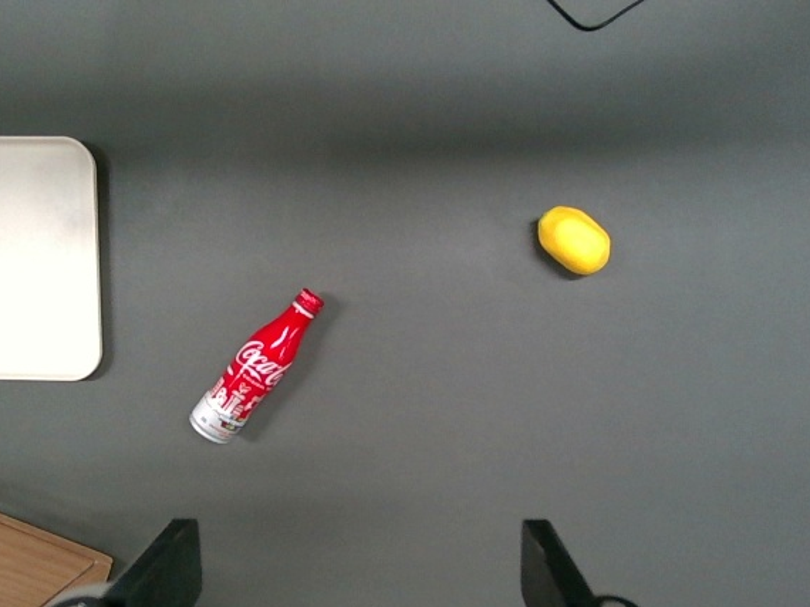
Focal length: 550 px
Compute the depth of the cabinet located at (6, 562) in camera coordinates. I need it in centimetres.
56.6cm
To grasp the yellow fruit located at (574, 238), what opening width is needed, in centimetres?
8.0cm
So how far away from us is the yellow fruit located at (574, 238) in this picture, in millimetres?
545mm
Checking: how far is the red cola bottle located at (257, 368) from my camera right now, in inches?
21.9in
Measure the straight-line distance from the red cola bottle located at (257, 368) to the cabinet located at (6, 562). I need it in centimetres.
33.5cm
